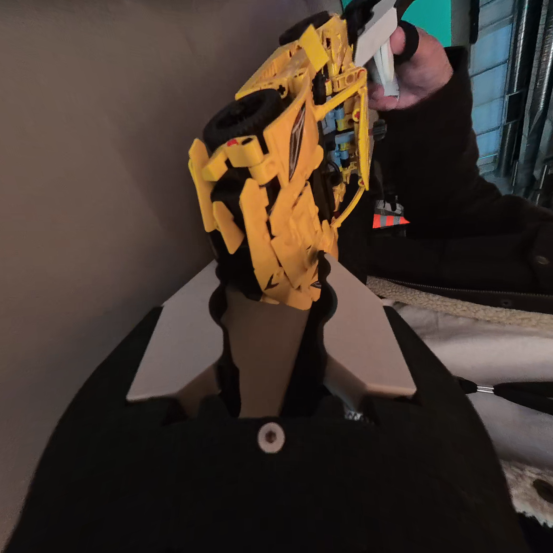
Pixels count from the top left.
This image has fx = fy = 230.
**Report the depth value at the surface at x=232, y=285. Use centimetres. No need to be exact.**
Around 16cm.

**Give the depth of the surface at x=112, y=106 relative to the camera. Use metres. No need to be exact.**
Somewhere near 0.11m.

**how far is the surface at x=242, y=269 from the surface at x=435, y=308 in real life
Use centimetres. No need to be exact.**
Roughly 32cm.

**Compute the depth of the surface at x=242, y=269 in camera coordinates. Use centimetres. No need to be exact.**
The depth is 12cm.

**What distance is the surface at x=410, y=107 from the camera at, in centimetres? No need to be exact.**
Roughly 32cm.

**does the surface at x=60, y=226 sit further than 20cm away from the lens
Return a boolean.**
False

